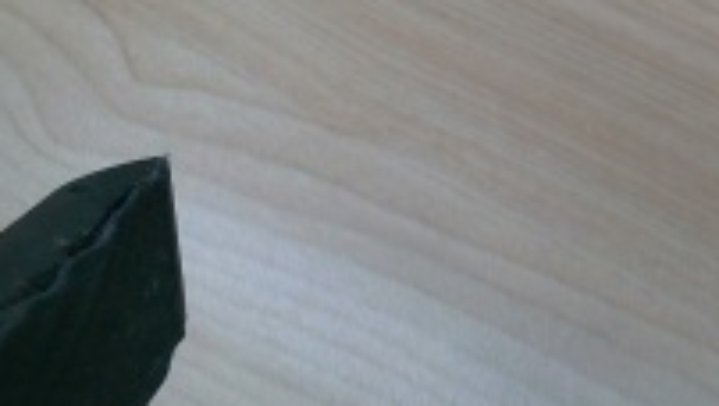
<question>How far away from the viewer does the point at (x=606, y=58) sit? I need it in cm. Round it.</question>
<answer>about 20 cm</answer>
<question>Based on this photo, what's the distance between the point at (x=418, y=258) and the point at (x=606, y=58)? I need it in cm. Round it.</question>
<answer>about 8 cm</answer>
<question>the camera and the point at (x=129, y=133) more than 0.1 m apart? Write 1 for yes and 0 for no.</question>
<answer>1</answer>
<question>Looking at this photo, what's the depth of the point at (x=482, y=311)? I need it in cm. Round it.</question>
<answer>about 17 cm</answer>
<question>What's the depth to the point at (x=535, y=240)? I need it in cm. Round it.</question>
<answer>about 17 cm</answer>
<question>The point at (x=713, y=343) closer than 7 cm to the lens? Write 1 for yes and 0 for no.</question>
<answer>0</answer>
